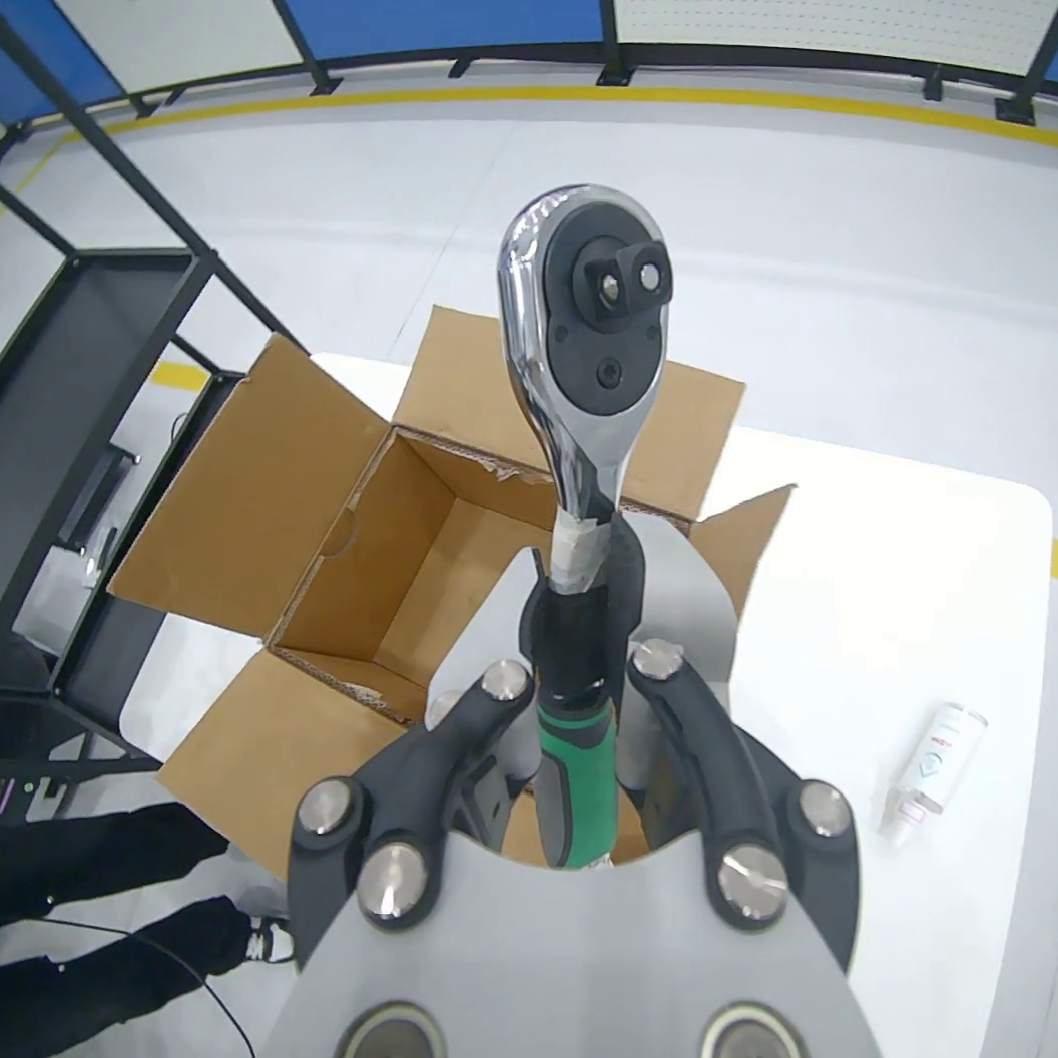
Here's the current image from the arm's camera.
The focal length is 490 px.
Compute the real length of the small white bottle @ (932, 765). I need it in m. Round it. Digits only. 0.14
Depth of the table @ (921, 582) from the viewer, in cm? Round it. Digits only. 49
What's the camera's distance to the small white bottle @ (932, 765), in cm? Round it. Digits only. 41
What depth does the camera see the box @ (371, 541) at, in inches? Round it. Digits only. 18
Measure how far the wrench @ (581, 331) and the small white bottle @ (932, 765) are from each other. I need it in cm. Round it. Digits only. 49
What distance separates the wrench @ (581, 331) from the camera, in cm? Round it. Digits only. 10
